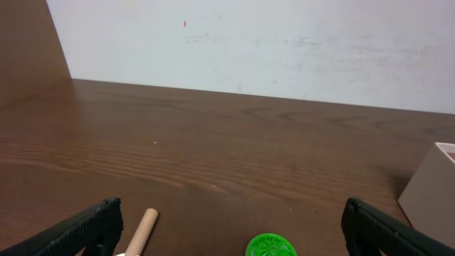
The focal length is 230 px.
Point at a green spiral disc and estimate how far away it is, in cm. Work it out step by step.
Location: (267, 244)
Edge pixels: (248, 244), (291, 244)
Apparent size = 291 - 248 = 43 px
Physical size ~ 4.3 cm
Depth = focal length * physical size / apparent size = 230 * 4.3 / 43 = 23.0 cm
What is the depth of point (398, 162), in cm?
39.8
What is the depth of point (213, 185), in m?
0.335
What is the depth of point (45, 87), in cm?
59.0
